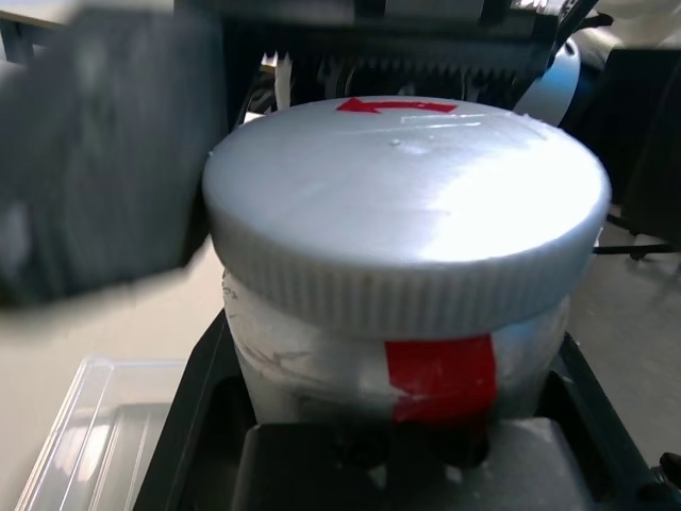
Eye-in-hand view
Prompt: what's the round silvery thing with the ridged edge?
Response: a screw-on lid

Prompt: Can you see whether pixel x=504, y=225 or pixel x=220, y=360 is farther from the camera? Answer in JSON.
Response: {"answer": "pixel x=220, y=360"}

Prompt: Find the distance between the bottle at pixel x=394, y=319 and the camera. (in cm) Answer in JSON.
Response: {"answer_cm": 5.6}

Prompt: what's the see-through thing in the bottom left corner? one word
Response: container

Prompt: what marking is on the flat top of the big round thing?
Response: a red arrow

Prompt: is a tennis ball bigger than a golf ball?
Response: yes, a tennis ball is quite a bit bigger than a golf ball.

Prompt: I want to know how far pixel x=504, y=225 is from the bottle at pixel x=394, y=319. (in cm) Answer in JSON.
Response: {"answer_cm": 2.0}

